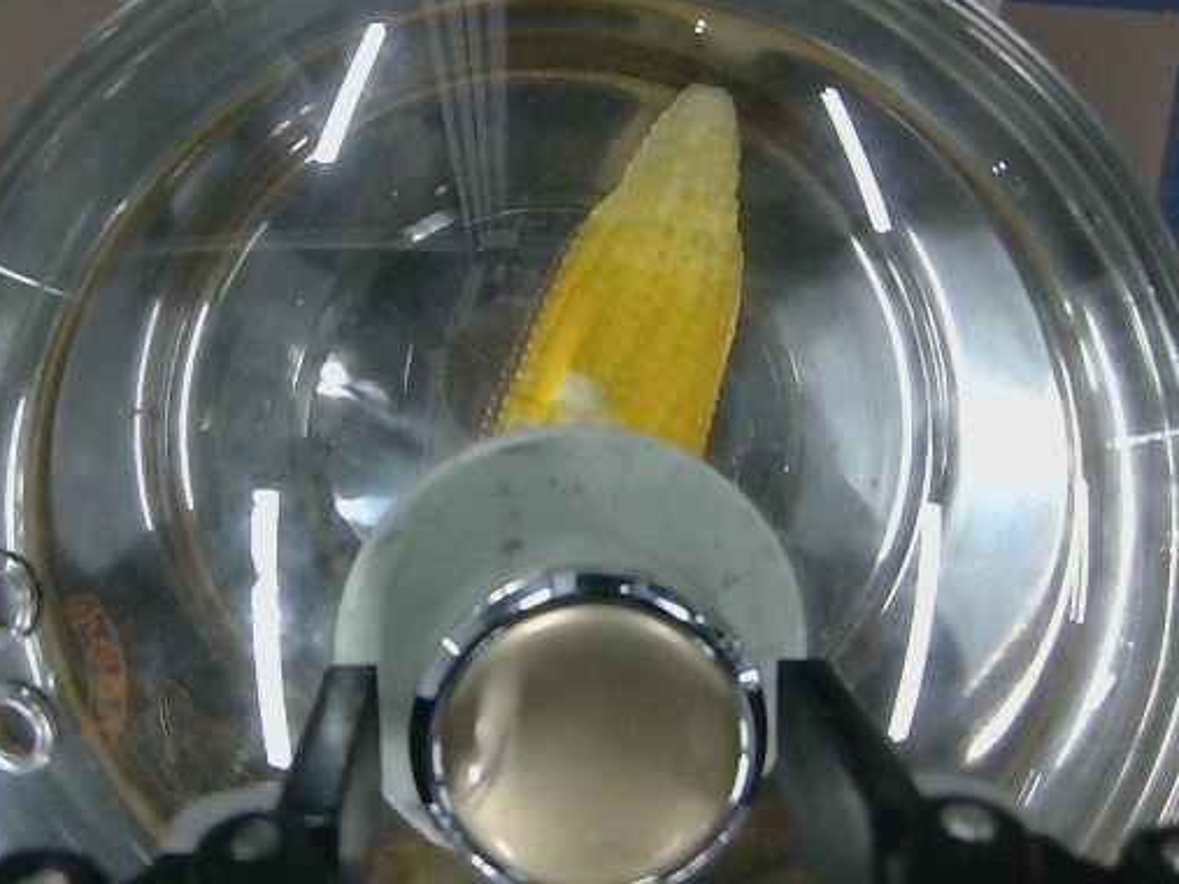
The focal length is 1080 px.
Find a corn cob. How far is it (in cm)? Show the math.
Location: (633, 331)
Edge pixels: (569, 249), (738, 291)
Size in pixels = sqrt((738 - 569)**2 + (291 - 249)**2) = 174 px
True size ~ 3.9 cm
Depth = focal length * true size / size in pixels = 1080 * 3.9 / 174 = 24.2 cm
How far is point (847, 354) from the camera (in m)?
0.260
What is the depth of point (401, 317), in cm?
27.3
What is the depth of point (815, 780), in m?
0.135
